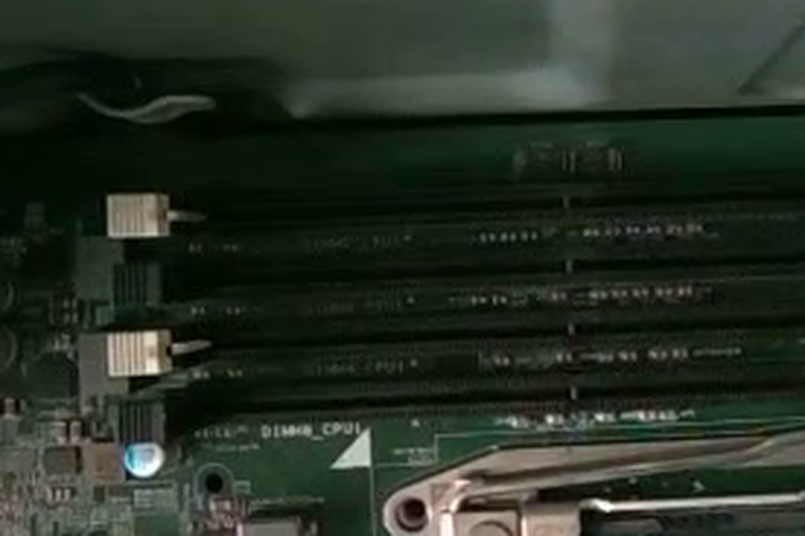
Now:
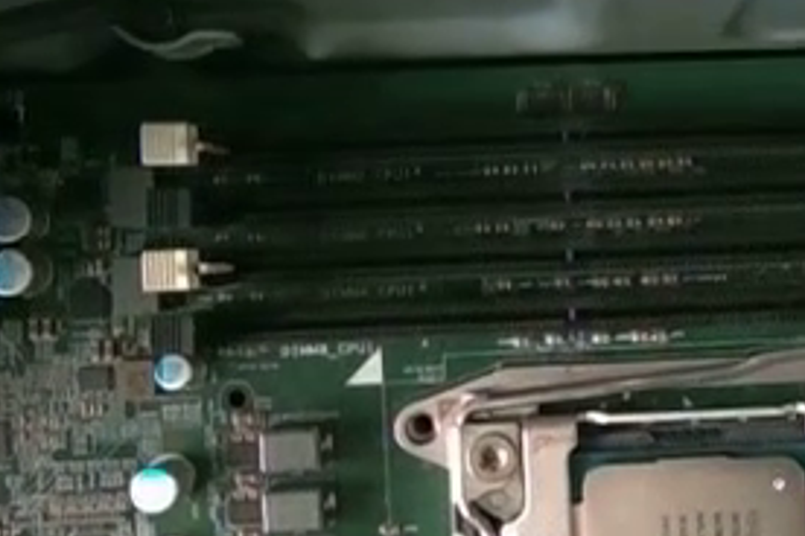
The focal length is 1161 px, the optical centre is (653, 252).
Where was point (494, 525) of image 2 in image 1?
out of view
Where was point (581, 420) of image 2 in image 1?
[584, 508]
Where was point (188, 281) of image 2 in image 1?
[158, 364]
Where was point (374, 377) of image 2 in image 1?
[362, 460]
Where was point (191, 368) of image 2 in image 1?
[163, 453]
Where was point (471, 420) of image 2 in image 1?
[465, 507]
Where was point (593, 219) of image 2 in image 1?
[597, 290]
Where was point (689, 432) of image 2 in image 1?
[701, 520]
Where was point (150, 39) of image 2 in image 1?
[116, 105]
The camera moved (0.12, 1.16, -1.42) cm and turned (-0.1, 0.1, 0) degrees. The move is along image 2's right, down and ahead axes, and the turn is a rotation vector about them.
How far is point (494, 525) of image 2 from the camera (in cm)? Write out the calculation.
Same point in image 1: out of view, so can't triangulate
Estimated depth ≈ 20.0 cm
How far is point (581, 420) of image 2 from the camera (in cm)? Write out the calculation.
Same point in image 1: (584, 508)
Lens distortion: small
Without the rotation = (584, 508) rotated by (0.1, -0.1, 0) degrees = (582, 506)
Parallax in y = 506 - 420 = 86 px
Pixels from centre = 506 - 252 = 254 px
Depth = (focal length * move down - pixels from centre * move ahead) / parallax = (1161 * 1.16 - 254 * (-1.42)) / 86 = (1346.76 - (-360.68)) / 86 = 1707.44 / 86 = 19.9 cm
